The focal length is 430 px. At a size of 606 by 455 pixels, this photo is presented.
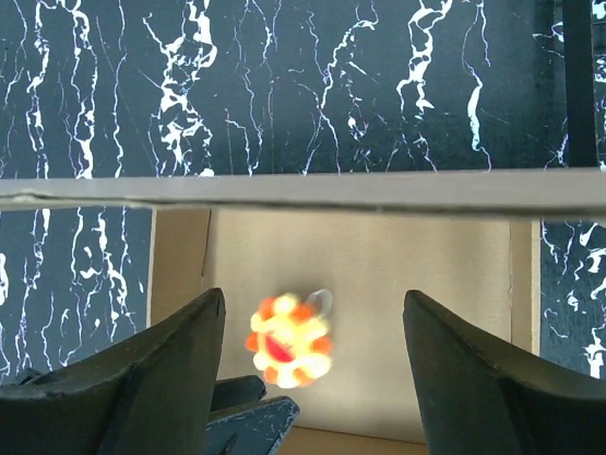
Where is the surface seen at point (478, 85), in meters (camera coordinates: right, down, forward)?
(0.131, -0.106, 0.317)

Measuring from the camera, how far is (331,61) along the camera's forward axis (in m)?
0.35

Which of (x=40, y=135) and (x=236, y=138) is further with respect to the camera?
(x=40, y=135)

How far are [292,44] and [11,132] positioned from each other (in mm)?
312

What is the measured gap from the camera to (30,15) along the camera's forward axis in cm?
45.9

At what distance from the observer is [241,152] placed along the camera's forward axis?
14.65 inches

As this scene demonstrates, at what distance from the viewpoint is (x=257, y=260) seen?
1.176 feet

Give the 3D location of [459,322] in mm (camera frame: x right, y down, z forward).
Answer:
(41, 25, 109)

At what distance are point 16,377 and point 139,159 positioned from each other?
25.4cm

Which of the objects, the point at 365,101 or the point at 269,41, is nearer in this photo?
the point at 365,101

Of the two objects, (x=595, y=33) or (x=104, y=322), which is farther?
(x=104, y=322)

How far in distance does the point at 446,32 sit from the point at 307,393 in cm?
30.1

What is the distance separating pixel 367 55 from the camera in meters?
0.34

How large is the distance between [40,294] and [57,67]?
229 mm

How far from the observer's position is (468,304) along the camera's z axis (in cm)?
30.6

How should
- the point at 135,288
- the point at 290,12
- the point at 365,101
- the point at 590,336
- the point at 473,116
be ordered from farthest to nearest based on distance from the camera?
the point at 135,288 > the point at 290,12 > the point at 365,101 > the point at 473,116 > the point at 590,336

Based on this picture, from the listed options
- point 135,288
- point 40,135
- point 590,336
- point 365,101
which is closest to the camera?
point 590,336

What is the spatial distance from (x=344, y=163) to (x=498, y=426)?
0.941 ft

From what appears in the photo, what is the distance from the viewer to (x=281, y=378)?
0.32 meters

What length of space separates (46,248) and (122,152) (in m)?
0.13

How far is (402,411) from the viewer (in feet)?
1.02

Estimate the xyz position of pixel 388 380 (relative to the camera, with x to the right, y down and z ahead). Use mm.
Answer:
(65, 115, 317)

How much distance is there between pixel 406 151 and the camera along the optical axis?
0.33m
